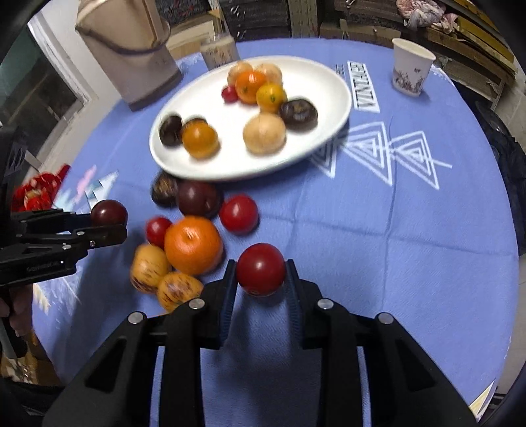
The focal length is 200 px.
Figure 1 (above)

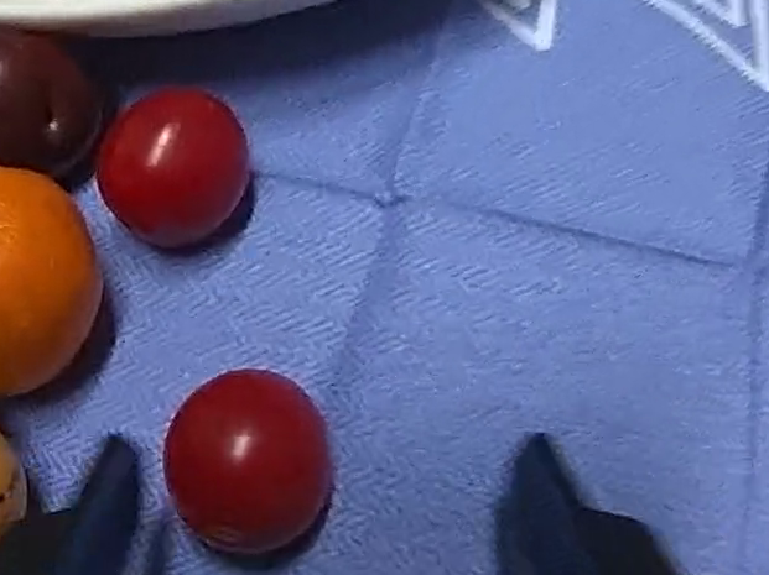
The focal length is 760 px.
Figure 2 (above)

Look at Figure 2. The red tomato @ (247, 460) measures 3 cm across.
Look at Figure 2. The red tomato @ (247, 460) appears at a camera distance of 12 cm.
